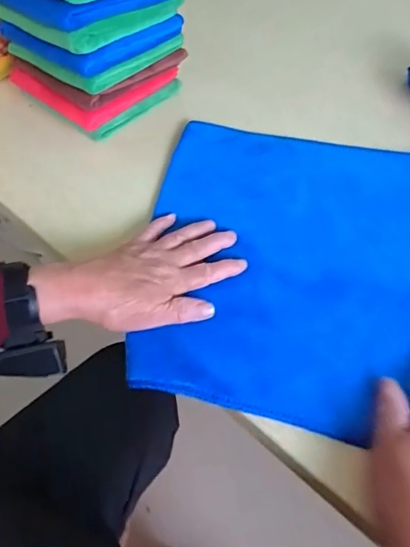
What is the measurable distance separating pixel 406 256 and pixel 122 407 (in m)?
0.35

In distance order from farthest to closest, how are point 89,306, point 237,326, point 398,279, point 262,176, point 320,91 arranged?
point 320,91
point 262,176
point 398,279
point 237,326
point 89,306

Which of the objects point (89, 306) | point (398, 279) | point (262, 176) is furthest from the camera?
point (262, 176)

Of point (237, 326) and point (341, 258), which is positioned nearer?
point (237, 326)

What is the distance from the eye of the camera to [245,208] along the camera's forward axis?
514mm

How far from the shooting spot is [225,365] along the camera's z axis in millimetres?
417

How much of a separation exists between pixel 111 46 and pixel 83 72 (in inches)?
1.80

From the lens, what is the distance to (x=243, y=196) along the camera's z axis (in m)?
0.52

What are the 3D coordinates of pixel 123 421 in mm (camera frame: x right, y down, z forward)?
(-96, 162, 571)

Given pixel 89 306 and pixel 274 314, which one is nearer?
pixel 89 306

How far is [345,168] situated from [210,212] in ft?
0.57

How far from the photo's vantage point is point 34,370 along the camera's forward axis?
0.40 metres

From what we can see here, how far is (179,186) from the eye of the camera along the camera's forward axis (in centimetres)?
52.7

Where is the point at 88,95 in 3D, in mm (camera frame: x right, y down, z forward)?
(-137, -212, 523)

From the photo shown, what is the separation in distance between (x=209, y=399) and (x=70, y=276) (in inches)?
5.81

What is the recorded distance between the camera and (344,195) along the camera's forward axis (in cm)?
53.6

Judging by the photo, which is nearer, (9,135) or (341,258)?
(341,258)

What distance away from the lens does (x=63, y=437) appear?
547 mm

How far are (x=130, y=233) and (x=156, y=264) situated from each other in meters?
0.06

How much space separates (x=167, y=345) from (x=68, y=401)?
0.22 m

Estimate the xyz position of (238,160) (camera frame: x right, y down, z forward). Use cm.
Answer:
(4.0, -13.5, 55.9)

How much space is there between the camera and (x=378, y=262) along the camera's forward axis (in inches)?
19.43

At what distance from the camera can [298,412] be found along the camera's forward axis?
1.317 ft
